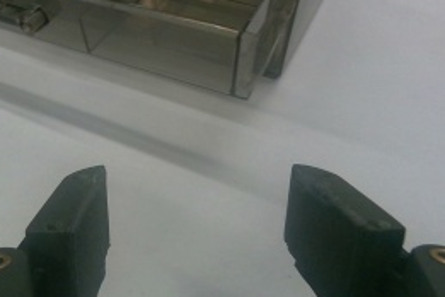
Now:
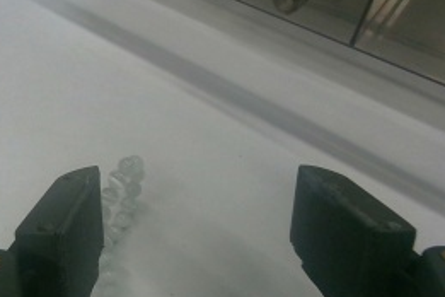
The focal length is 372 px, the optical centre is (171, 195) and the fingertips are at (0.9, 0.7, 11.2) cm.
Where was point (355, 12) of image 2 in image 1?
[78, 29]
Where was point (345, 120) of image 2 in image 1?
[121, 110]
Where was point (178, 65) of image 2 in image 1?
out of view
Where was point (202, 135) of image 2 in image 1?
[4, 136]
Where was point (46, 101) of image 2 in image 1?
out of view
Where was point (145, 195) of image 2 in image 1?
out of view
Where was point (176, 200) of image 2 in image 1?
out of view
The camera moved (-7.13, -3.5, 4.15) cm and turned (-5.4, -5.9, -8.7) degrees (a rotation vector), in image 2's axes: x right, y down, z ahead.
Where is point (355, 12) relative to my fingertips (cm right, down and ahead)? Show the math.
In image 1: (78, 29)
Lens distortion: small
Corrected for the turn = (78, 29) rotated by (5.4, 5.9, 8.7) degrees = (144, -21)
Shift in x = 144 − 355 = -211 px
Pixels from centre = 144 − 171 = -27 px
Depth = (focal length × move right − pixels from centre × move ahead) / shift = (372 × (-7.13) − (-27) × 4.15) / (-211) = (-2652.36 − (-112.05)) / (-211) = -2540.31 / (-211) = 12.0 cm
Right of the camera = (x − centre x) × depth / focal length = (355 − 171) × 12.0 / 372 = 5.9 cm
Down from the camera = (y − centre y) × depth / focal length = (12 − 195) × 12.0 / 372 = -5.9 cm
Offset = (right, down, depth) − fingertips = (5.9, -5.9, 12.0) − (0.9, 0.7, 11.2) = (5.0, -6.6, 0.8) cm
Between the fingers? no
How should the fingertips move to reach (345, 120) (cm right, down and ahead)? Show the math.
In image 1: (121, 110)
Lens distortion: small
Corrected for the turn = (121, 110) rotated by (5.4, 5.9, 8.7) degrees = (175, 69)
Shift in x = 175 − 345 = -170 px
Pixels from centre = 175 − 171 = 4 px
Depth = (focal length × move right − pixels from centre × move ahead) / shift = (372 × (-7.13) − 4 × 4.15) / (-170) = (-2652.36 − 16.6) / (-170) = -2668.96 / (-170) = 15.7 cm
Right of the camera = (x − centre x) × depth / focal length = (345 − 171) × 15.7 / 372 = 7.3 cm
Down from the camera = (y − centre y) × depth / focal length = (120 − 195) × 15.7 / 372 = -3.2 cm
Offset = (right, down, depth) − fingertips = (7.3, -3.2, 15.7) − (0.9, 0.7, 11.2) = (6.4, -3.9, 4.5) cm
Between the fingers? no
